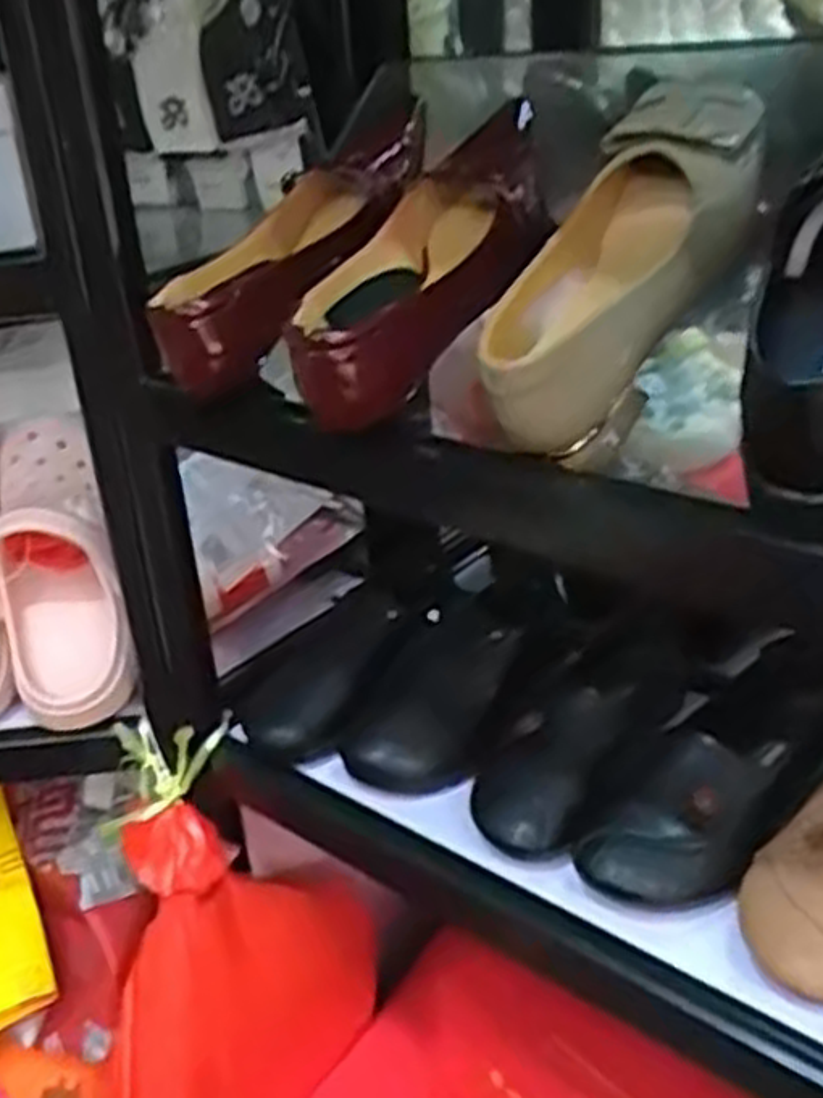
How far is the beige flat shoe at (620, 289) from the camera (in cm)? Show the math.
Edge pixels: (747, 86), (513, 445)
True size parallel to the image plane ~ 20.7 cm
Apparent size = sqrt((747 - 513)**2 + (445 - 86)**2) = 429 px
Focal length ~ 1110 px
Distance from the camera = focal length * true size / apparent size = 1110 * 20.7 / 429 = 53.6 cm
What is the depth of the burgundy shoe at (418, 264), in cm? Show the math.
Edge pixels: (535, 164), (302, 401)
True size parallel to the image plane ~ 18.0 cm
Apparent size = sqrt((535 - 302)**2 + (401 - 164)**2) = 332 px
Distance from the camera = focal length * true size / apparent size = 1110 * 18.0 / 332 = 60.2 cm
